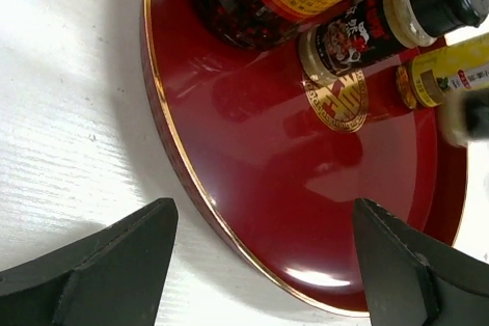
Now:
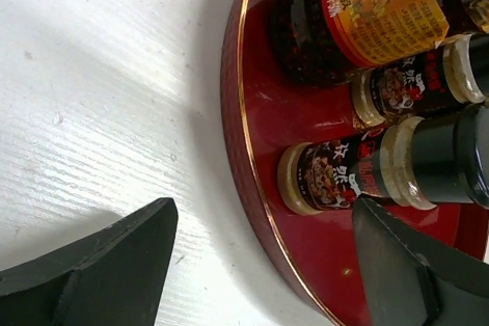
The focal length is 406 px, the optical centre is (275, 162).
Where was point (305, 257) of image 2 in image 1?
[260, 229]
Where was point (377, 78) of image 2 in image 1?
[322, 34]
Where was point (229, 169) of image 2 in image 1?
[162, 145]
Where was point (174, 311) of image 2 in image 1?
hidden
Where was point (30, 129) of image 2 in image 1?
out of view
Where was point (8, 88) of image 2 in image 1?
out of view
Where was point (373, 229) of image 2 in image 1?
on the gripper
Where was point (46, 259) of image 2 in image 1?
on the gripper
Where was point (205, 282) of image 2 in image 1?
hidden
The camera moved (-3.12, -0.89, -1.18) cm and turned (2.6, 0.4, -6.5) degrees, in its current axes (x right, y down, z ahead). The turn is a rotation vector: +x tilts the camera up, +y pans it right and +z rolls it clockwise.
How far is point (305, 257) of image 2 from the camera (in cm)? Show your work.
In image 1: (260, 229)
Lens distortion: small
Corrected for the turn = (260, 229) rotated by (-2.6, -0.4, 6.5) degrees = (248, 246)
Disparity in x = 248 − 305 = -57 px
Pixels from centre = 248 − 275 = -27 px
Depth = (focal length × move right − pixels from centre × move ahead) / disparity = (406 × (-3.12) − (-27) × (-1.18)) / (-57) = (-1266.72 − 31.86) / (-57) = -1298.58 / (-57) = 22.8 cm
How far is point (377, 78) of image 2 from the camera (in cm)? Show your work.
In image 1: (322, 34)
Lens distortion: small
Corrected for the turn = (322, 34) rotated by (-2.6, -0.4, 6.5) degrees = (332, 60)
Disparity in x = 332 − 377 = -45 px
Pixels from centre = 332 − 275 = 57 px
Depth = (focal length × move right − pixels from centre × move ahead) / disparity = (406 × (-3.12) − 57 × (-1.18)) / (-45) = (-1266.72 − (-67.26)) / (-45) = -1199.46 / (-45) = 26.7 cm
